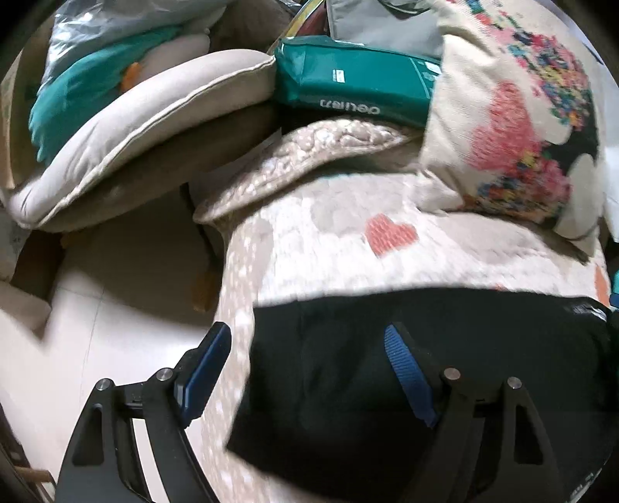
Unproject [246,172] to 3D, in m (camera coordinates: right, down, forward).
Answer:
(-0.057, -0.081, 0.203)

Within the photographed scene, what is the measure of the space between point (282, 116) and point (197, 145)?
94 mm

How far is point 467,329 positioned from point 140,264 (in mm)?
700

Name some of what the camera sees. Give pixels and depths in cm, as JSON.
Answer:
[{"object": "black pants", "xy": [348, 380], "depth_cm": 11.9}, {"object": "quilted bed cover", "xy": [329, 232], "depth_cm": 17.9}]

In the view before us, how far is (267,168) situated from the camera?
0.648ft

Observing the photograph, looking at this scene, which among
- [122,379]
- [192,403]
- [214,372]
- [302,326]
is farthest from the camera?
[122,379]

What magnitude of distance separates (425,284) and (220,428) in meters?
0.181

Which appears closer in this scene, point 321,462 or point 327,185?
point 321,462

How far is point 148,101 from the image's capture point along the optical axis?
12.8cm

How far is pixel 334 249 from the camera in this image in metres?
0.172

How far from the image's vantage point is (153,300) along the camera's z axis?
1.610 ft

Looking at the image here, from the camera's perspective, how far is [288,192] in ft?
0.663

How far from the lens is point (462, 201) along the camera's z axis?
185mm

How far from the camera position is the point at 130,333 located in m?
0.442

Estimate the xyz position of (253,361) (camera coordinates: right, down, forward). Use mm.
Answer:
(-34, 62, 136)

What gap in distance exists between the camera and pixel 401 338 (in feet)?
0.301

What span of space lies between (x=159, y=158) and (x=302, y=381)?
20.5 cm

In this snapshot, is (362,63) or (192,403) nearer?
(192,403)
